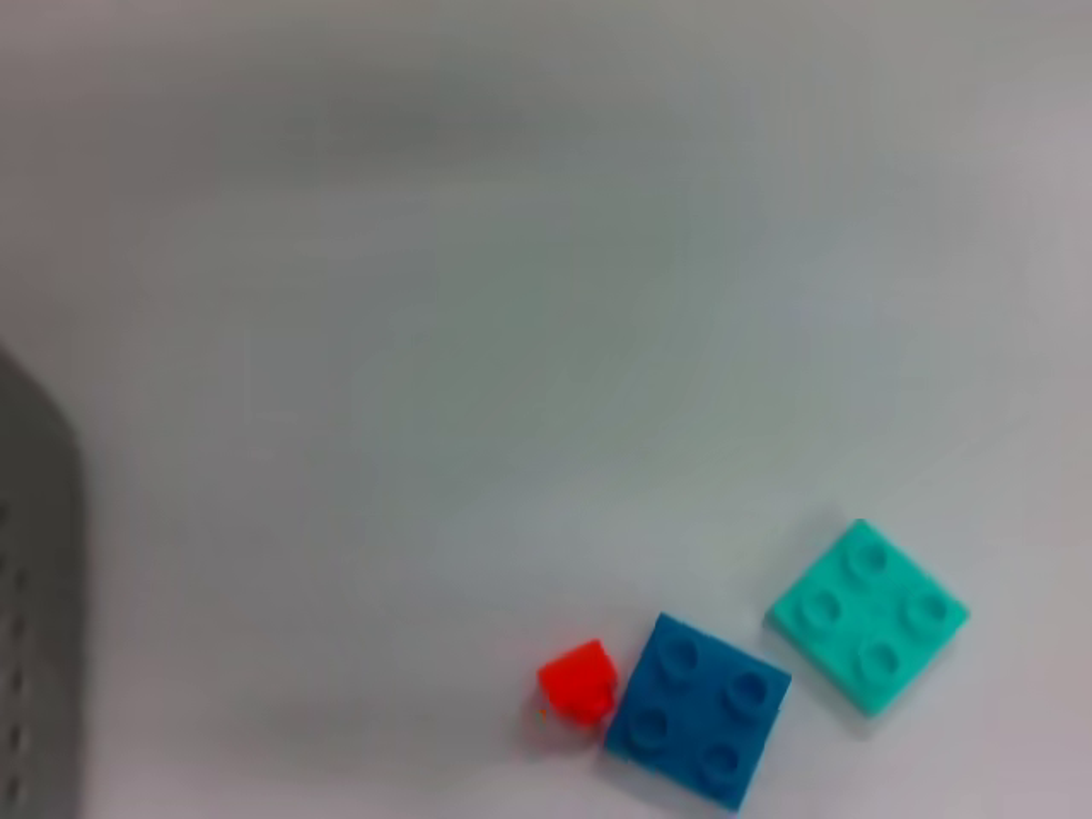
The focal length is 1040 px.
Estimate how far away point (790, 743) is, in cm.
23.2
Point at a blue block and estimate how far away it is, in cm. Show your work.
Position in the image: (700, 707)
Opposite edges: (631, 680), (765, 743)
Apparent size = √((765 − 631)² + (743 − 680)²) = 148 px
Physical size ≈ 3.1 cm
Distance = focal length × physical size / apparent size = 1040 × 3.1 / 148 = 21.8 cm
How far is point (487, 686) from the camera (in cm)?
23.9
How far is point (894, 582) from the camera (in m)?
0.235
